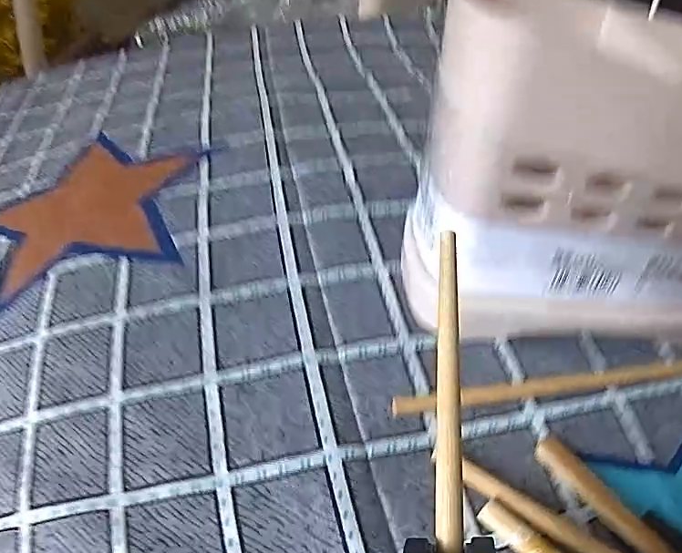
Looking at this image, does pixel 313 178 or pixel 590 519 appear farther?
pixel 313 178

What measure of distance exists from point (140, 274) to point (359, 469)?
0.460 feet

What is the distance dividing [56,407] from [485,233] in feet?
0.580

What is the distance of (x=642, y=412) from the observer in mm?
200

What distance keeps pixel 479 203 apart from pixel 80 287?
18.2 cm

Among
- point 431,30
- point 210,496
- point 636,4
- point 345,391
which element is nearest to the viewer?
point 210,496

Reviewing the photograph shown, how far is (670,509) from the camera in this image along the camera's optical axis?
6.63 inches

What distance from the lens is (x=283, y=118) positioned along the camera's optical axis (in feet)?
1.161

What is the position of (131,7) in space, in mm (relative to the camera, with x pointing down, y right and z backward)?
(-362, -283, -645)

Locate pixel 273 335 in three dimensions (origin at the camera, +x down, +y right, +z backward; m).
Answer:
(0.023, -0.027, -0.225)

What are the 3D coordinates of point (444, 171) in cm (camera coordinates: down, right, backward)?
(-3.7, 3.4, -19.0)

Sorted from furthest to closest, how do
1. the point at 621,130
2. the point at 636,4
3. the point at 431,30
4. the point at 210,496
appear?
the point at 636,4
the point at 431,30
the point at 210,496
the point at 621,130

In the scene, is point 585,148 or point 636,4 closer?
point 585,148

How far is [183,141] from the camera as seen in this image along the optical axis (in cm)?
33.7

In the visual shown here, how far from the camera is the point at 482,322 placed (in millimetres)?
219

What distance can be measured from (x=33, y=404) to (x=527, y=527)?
0.197 metres

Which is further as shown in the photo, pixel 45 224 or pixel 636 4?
pixel 636 4

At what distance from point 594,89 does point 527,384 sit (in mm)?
117

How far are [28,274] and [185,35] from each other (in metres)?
0.323

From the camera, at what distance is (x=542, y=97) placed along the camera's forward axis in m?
0.150

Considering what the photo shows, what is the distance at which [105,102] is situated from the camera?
391 mm

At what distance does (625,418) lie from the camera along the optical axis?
198 mm

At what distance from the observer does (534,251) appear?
0.196 m
